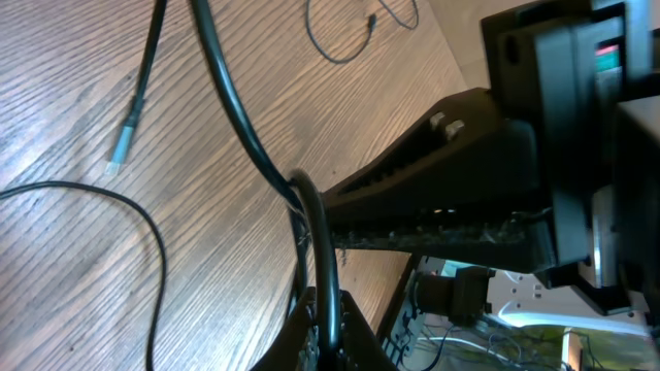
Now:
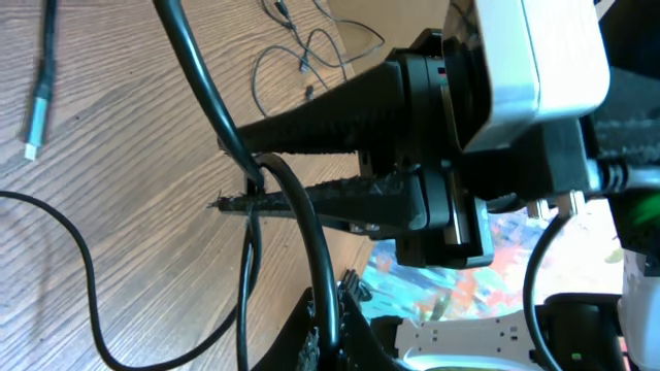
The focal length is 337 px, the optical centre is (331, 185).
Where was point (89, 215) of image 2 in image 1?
[154, 176]
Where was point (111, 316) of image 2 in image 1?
[190, 271]
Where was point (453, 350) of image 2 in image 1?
[559, 307]
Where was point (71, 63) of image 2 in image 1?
[115, 20]
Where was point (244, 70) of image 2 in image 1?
[296, 5]
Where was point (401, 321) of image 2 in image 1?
[494, 273]
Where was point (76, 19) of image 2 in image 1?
out of view
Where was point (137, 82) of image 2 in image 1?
[183, 33]
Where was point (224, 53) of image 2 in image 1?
out of view
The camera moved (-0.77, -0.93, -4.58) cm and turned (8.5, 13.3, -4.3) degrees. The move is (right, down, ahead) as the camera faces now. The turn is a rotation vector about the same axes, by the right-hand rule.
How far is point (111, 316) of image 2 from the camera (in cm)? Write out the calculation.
In image 1: (190, 271)
Lens distortion: small
Without the rotation = (190, 271) rotated by (-8.5, -13.3, 4.3) degrees = (65, 328)
Parallax in x = 65 - 111 = -46 px
Pixels from centre = 65 - 331 = -266 px
Depth = (focal length * move right - pixels from centre * move ahead) / parallax = (337 * (-0.77) - (-266) * (-4.58)) / (-46) = (-259.49 - 1218.28) / (-46) = -1477.77 / (-46) = 32.1 cm
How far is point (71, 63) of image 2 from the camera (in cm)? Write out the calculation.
In image 1: (115, 20)
Lens distortion: small
Without the rotation = (115, 20) rotated by (-8.5, -13.3, 4.3) degrees = (19, 33)
Parallax in x = 19 - 71 = -52 px
Pixels from centre = 19 - 331 = -312 px
Depth = (focal length * move right - pixels from centre * move ahead) / parallax = (337 * (-0.77) - (-312) * (-4.58)) / (-52) = (-259.49 - 1428.96) / (-52) = -1688.45 / (-52) = 32.5 cm
